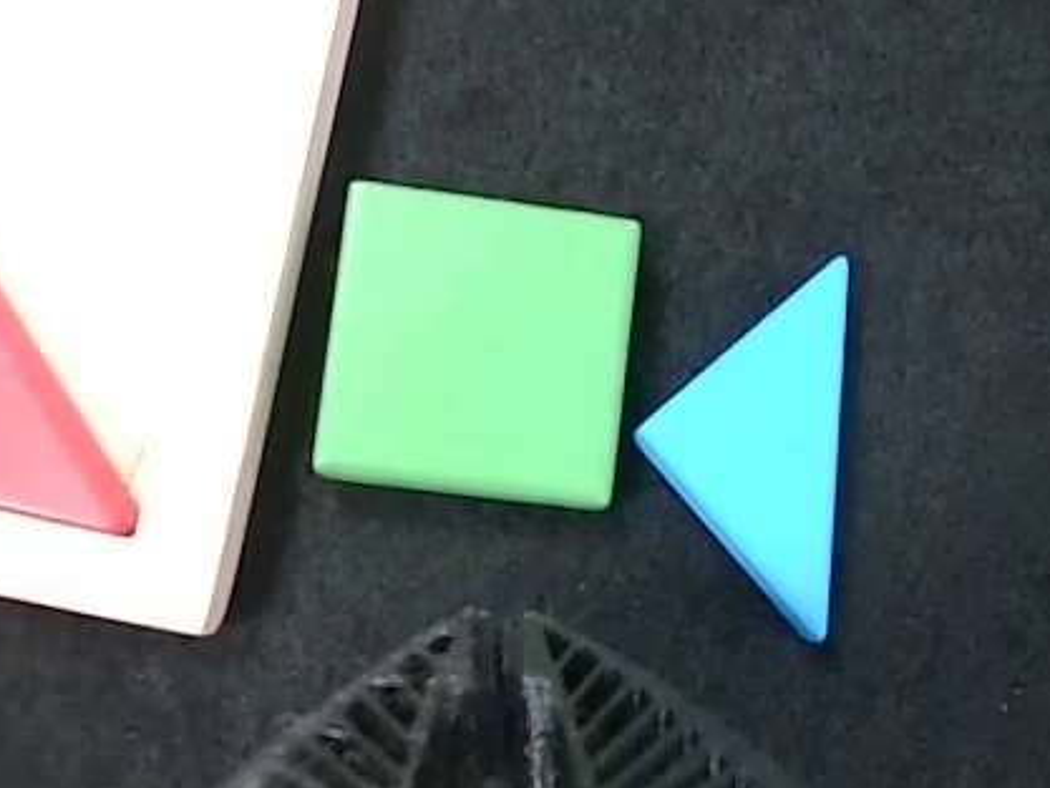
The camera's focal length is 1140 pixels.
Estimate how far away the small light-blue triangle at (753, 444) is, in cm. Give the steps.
True span: about 2.6 cm
Endpoints: (635, 437), (836, 449)
Apparent span = sqrt((836 - 635)^2 + (449 - 437)^2) = 201 px
Depth = focal length * true span / apparent span = 1140 * 2.6 / 201 = 14.7 cm
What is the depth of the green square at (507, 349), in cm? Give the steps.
True span: about 3.7 cm
Endpoints: (331, 328), (626, 364)
Apparent span = sqrt((626 - 331)^2 + (364 - 328)^2) = 297 px
Depth = focal length * true span / apparent span = 1140 * 3.7 / 297 = 14.2 cm
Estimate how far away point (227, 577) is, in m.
0.143
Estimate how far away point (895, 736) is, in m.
0.152
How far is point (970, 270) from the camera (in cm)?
15.6
